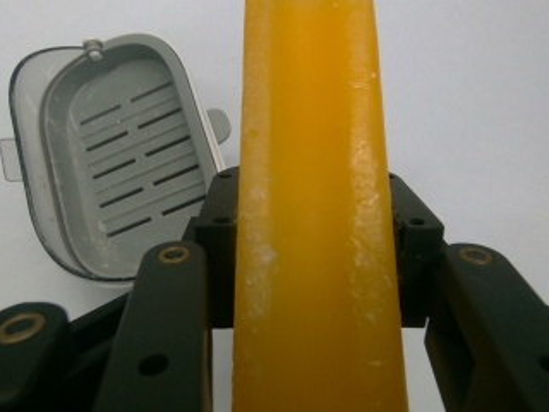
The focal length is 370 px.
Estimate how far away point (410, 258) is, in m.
0.082
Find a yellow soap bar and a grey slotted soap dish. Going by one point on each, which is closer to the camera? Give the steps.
Yellow soap bar: at (311, 206), depth: about 7.6 cm
Grey slotted soap dish: at (117, 172), depth: about 19.2 cm
Depths: 7.6 < 19.2
Closer to the camera: yellow soap bar
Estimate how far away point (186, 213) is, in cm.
18.2
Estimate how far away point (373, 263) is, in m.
0.073
